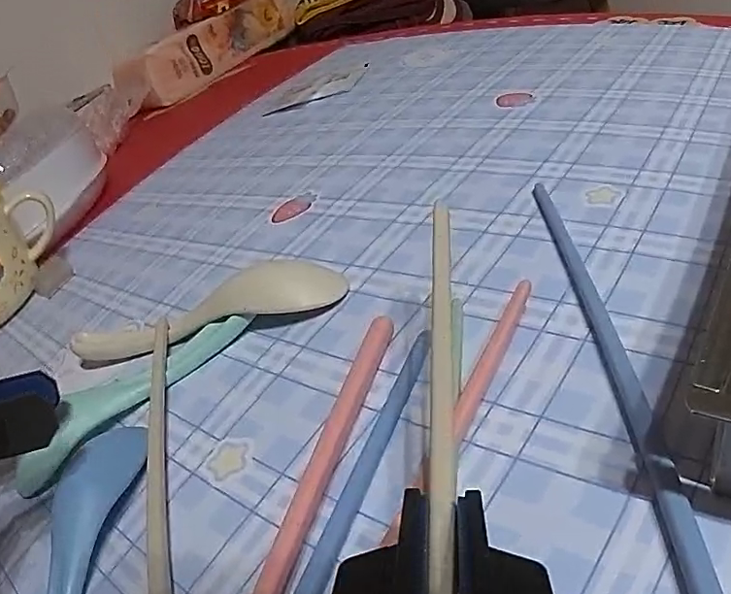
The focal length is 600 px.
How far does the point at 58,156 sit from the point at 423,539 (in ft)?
1.605

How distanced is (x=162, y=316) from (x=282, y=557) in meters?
0.175

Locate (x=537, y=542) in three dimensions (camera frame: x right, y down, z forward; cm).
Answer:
(4.3, 6.3, 13.9)

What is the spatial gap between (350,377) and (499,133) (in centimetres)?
19.5

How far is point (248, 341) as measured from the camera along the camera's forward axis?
0.255m

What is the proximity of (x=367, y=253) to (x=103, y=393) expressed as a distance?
135mm

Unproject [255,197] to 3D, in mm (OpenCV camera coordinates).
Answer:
(-71, -64, 379)

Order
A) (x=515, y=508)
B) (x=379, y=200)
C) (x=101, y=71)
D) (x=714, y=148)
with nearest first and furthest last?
(x=515, y=508)
(x=714, y=148)
(x=379, y=200)
(x=101, y=71)

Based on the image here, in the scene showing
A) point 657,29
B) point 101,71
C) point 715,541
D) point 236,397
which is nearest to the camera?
point 715,541

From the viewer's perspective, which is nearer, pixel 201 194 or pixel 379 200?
pixel 379 200

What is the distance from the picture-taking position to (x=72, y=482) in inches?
7.80

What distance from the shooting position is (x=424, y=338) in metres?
0.217

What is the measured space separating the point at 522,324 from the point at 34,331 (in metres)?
0.318

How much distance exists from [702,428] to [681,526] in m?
0.035

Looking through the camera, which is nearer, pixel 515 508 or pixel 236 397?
pixel 515 508

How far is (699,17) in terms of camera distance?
0.428 metres

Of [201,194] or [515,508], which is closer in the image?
[515,508]

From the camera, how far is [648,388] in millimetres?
163

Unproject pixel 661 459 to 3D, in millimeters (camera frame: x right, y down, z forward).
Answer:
(78, 42, 140)

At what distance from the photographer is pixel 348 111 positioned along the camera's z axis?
0.457m

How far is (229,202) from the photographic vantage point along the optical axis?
1.284 feet

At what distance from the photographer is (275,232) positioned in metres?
0.329

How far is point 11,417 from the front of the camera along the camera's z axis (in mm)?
169
